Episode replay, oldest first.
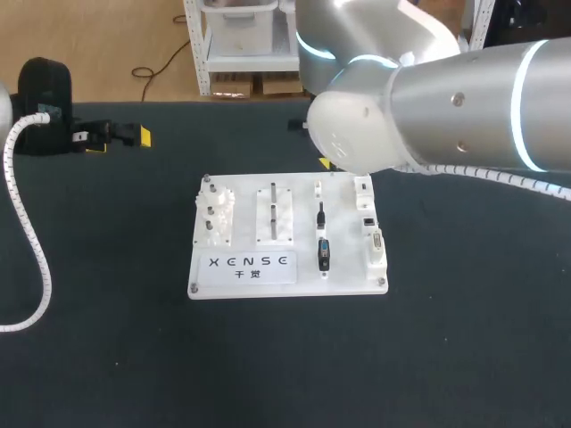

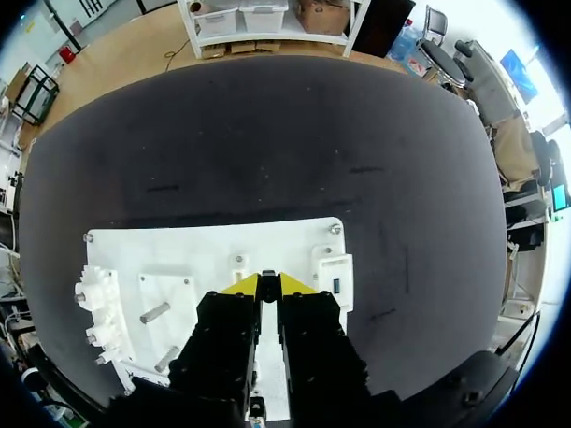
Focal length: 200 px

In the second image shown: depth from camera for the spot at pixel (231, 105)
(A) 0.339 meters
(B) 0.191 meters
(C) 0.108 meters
B
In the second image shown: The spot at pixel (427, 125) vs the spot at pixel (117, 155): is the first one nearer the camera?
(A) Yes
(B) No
B
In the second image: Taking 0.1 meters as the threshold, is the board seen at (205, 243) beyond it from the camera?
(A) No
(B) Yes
B
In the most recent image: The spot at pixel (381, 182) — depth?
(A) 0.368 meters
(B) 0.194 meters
B
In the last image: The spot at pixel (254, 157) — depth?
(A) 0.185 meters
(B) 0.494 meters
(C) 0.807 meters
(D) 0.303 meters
A
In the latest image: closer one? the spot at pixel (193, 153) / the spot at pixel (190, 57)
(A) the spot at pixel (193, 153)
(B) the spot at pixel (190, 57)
A
